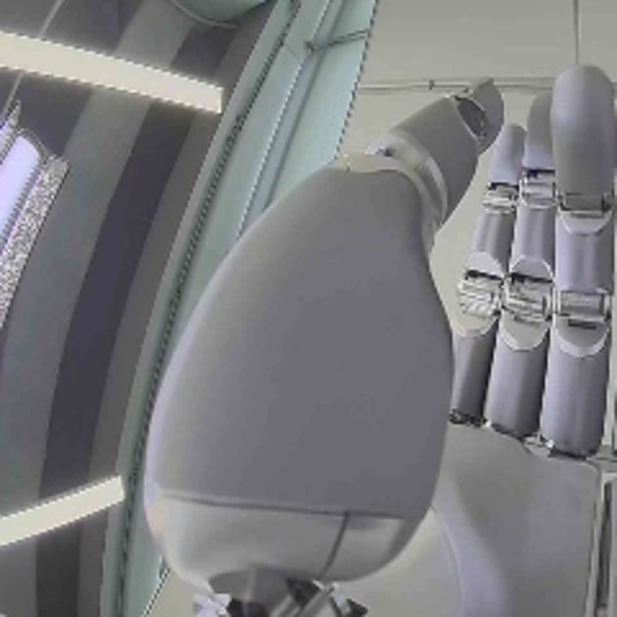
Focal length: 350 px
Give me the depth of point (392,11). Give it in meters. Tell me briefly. 1.33 meters or so.
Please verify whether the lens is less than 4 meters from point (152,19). Yes.
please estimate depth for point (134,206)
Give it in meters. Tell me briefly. The depth is 1.94 meters.
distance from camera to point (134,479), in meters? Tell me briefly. It's roughly 1.85 meters from the lens.
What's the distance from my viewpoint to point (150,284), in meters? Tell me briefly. Roughly 1.86 meters from the viewpoint.
